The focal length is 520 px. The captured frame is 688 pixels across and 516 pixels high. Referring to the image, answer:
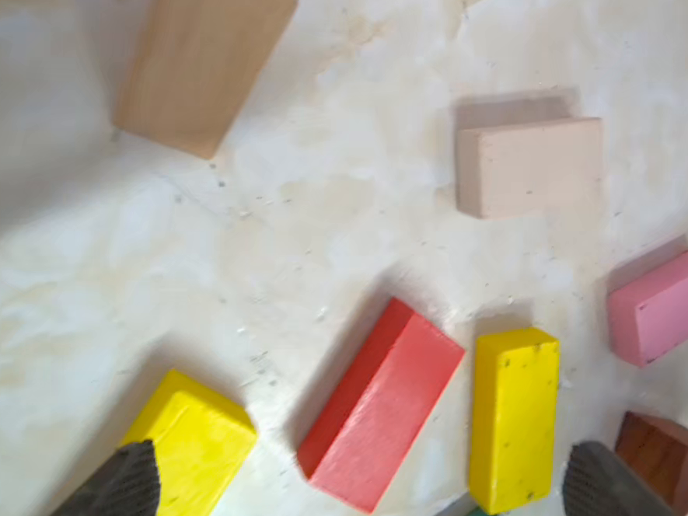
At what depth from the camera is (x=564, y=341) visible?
22.9 centimetres

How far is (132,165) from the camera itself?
0.14 meters

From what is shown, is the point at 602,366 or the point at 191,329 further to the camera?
the point at 602,366

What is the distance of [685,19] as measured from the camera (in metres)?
0.22

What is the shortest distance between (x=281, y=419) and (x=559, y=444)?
0.13 meters

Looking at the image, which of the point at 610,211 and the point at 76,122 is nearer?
the point at 76,122

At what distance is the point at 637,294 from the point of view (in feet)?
0.76

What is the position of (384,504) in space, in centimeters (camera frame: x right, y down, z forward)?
(1.5, 8.3, 20.6)

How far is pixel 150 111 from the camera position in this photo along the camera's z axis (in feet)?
0.44

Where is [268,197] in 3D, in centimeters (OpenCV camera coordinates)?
(-2.3, -1.8, 16.1)

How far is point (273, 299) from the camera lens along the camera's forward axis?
16.9 cm

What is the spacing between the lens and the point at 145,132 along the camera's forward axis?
0.460ft

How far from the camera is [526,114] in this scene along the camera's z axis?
0.641 feet

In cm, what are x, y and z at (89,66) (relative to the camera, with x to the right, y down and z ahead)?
(-6.7, -4.8, 13.2)

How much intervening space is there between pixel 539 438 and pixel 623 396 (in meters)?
0.07

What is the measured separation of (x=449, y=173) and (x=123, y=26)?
115mm

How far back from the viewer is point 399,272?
18.7 centimetres

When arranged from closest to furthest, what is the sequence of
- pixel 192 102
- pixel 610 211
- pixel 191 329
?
pixel 192 102
pixel 191 329
pixel 610 211

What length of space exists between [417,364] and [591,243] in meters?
0.10

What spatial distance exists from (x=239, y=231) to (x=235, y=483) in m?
0.08

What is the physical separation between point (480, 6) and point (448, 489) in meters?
0.17

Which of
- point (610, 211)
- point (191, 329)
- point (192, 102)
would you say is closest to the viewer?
point (192, 102)

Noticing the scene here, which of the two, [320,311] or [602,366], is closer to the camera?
[320,311]
